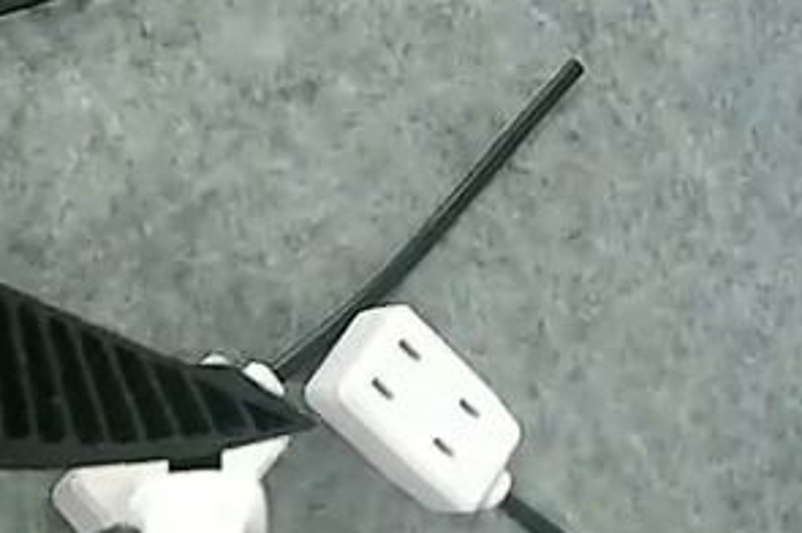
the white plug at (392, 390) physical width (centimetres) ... 3.3
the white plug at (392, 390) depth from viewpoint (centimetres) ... 28.5
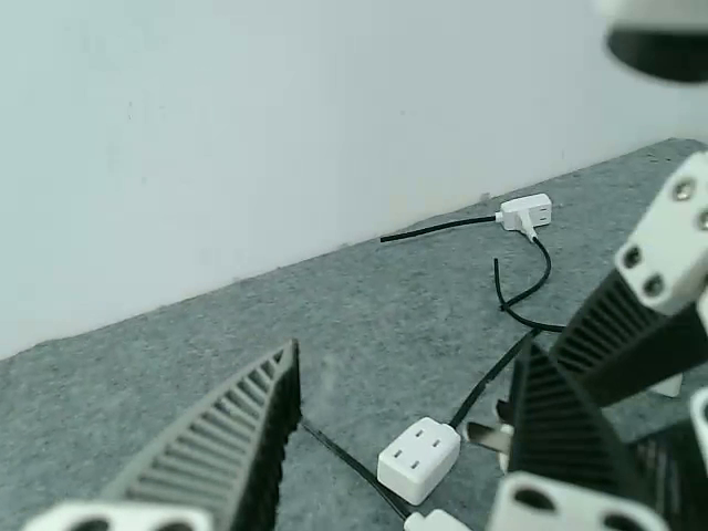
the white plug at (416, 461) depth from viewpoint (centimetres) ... 28.1
